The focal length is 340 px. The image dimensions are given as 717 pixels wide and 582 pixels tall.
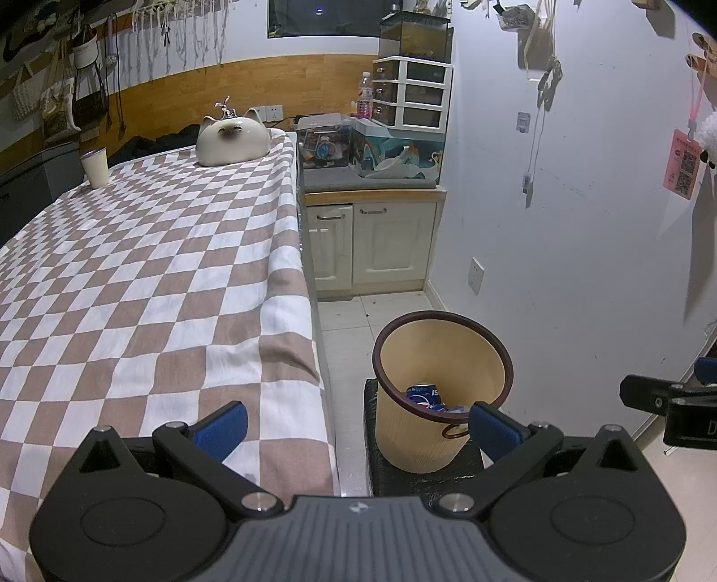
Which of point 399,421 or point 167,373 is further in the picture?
point 399,421

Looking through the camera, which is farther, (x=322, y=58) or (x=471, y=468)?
(x=322, y=58)

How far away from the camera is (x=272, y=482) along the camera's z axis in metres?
0.151

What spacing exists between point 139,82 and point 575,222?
6.428ft

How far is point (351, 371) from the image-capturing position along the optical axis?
1204 millimetres

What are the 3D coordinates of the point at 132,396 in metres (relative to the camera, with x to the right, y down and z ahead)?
(-0.151, 0.047, 0.183)

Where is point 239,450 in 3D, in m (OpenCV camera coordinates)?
(-0.064, 0.067, 0.164)

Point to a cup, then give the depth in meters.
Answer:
(95,166), 0.600 meters

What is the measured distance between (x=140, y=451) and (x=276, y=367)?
13.1 cm

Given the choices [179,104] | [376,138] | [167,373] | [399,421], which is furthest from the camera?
[179,104]

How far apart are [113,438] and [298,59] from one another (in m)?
1.797

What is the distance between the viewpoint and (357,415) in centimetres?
106.2

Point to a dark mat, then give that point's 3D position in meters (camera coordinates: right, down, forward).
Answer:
[420, 473], at (0.132, 0.317, 0.662)

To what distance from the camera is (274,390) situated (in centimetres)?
19.5

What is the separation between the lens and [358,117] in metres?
1.255

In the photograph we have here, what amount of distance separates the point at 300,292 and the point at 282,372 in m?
0.077

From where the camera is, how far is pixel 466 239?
1.129m

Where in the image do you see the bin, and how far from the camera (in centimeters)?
[443, 388], 72.8 centimeters

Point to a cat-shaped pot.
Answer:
(232, 141)

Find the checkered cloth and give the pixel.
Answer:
(148, 278)

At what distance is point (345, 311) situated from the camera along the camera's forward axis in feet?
4.746

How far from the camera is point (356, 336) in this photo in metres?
1.339
